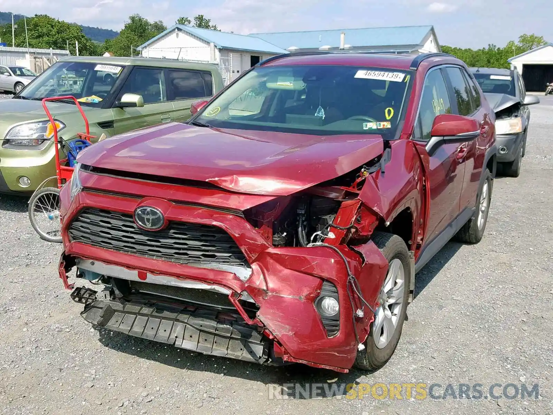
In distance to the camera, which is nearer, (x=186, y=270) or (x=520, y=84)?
(x=186, y=270)

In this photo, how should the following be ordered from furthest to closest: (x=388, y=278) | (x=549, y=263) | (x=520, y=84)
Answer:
(x=520, y=84)
(x=549, y=263)
(x=388, y=278)

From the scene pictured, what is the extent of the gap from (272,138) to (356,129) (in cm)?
65

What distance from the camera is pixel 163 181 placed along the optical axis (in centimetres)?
282

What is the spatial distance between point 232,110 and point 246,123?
0.36 metres

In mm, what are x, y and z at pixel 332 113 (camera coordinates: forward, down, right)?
(3920, -697, 419)

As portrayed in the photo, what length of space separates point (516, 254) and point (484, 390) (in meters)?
2.85

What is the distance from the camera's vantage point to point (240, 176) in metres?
2.65

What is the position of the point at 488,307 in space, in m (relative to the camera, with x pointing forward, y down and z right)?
(4.29, 0.82, 1.73)

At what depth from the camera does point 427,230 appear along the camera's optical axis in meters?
3.84

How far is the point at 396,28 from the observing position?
175 feet

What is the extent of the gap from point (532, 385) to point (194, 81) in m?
7.04

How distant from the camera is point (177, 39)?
137 feet

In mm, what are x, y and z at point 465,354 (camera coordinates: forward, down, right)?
(3527, 989, 1267)

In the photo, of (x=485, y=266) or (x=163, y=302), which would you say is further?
(x=485, y=266)

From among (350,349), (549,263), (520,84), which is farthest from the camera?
(520,84)

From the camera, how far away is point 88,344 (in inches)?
139

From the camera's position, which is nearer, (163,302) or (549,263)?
(163,302)

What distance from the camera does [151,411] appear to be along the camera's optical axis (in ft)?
9.39

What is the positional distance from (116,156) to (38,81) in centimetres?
572

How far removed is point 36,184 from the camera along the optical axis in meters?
6.16

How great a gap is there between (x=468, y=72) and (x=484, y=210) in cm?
154

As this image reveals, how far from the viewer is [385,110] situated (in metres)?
3.81
